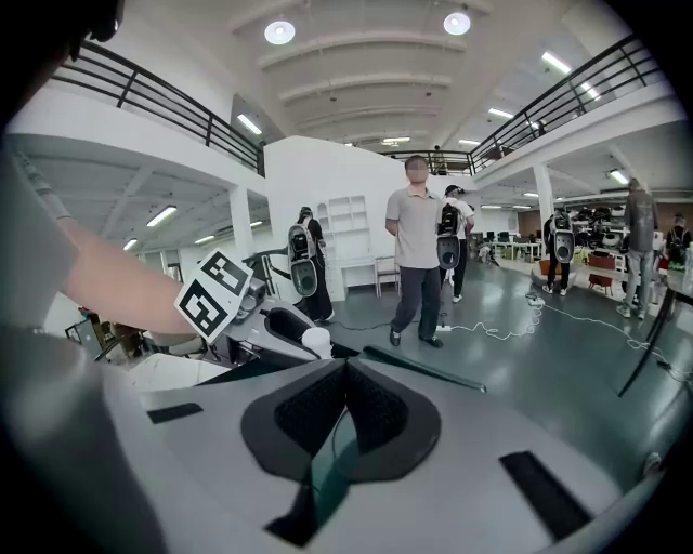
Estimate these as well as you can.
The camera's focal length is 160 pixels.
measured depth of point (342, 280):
291 centimetres
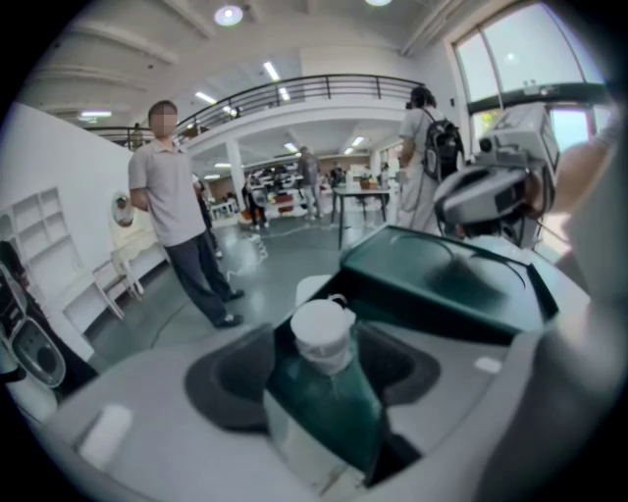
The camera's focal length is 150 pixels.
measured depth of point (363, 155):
580 centimetres
